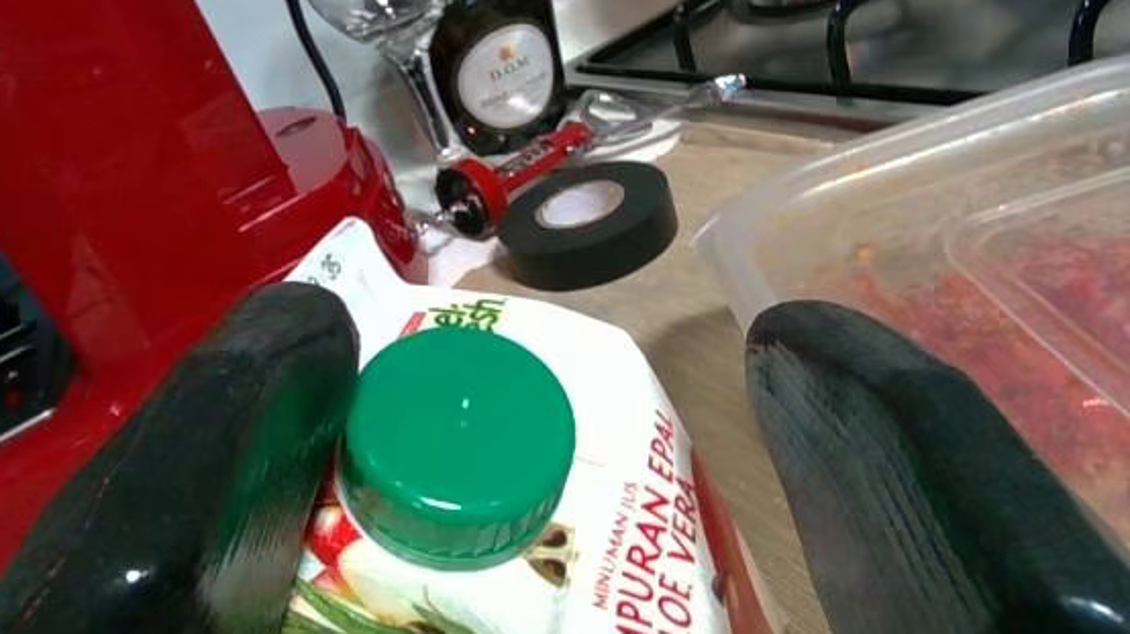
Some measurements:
Q: In this image, which is closer: the bottle near <498, 64> or the green cap?
(A) the bottle
(B) the green cap
A: B
Q: Would the green cap make it through a 1.2 cm-wide passage?
(A) No
(B) Yes
A: A
